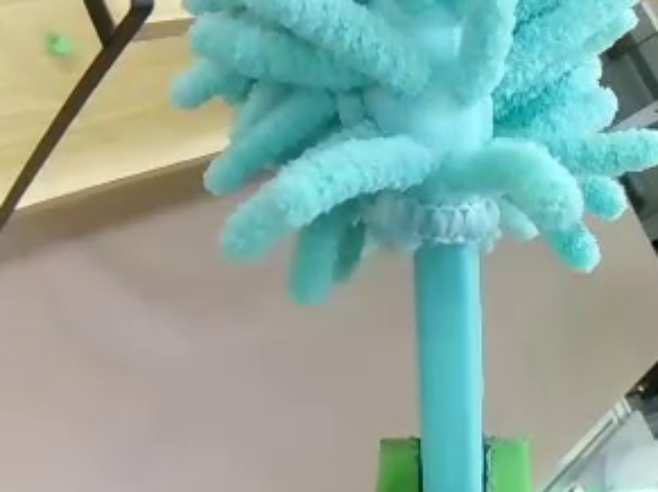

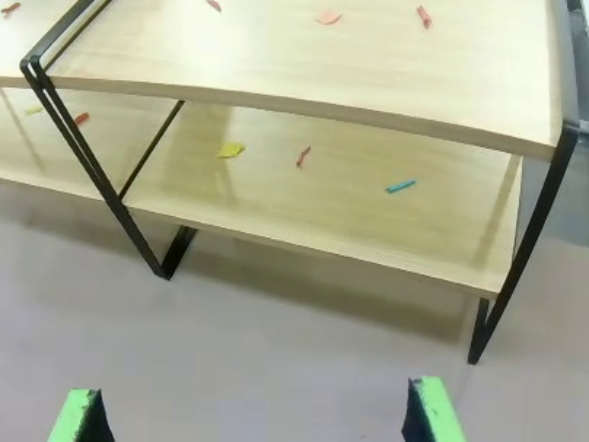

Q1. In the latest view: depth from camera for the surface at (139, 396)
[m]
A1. about 0.582 meters

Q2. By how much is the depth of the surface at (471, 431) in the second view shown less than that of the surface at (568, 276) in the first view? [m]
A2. 0.542 meters

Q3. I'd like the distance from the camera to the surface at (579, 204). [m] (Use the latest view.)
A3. about 1.424 meters

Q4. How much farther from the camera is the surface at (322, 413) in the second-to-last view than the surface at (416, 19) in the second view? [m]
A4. 0.359 meters

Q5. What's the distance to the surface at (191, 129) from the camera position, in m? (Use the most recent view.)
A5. about 0.601 meters

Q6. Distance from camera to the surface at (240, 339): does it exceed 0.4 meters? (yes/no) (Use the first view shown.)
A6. yes

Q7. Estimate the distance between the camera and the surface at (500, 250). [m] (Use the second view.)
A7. about 0.456 meters

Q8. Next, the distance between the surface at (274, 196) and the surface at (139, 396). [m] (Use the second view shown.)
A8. about 0.289 meters

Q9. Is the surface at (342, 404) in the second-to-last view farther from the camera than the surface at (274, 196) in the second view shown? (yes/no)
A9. yes

